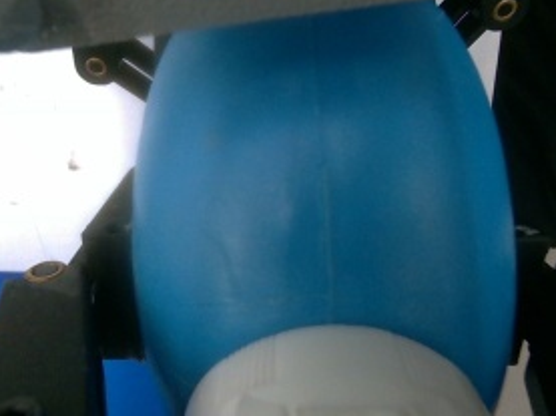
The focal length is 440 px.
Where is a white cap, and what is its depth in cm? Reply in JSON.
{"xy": [324, 370], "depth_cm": 5.5}
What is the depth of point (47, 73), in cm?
26.5
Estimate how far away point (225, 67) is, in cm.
6.8
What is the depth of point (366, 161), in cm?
6.3
